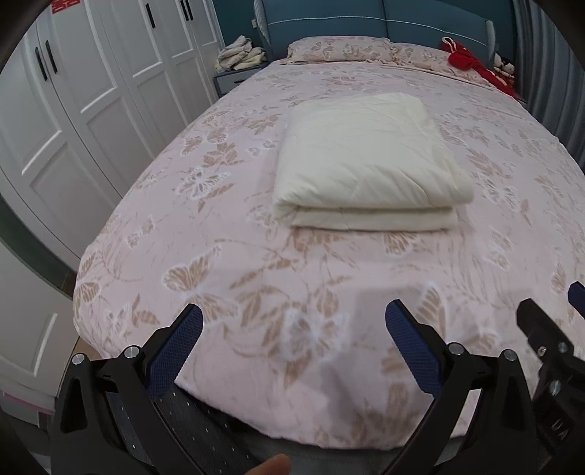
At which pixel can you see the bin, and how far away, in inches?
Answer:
I can't tell, because I don't see any bin.
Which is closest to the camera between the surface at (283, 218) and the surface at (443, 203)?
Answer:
The surface at (443, 203).
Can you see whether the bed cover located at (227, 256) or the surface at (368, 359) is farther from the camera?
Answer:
The bed cover located at (227, 256), I'd say.
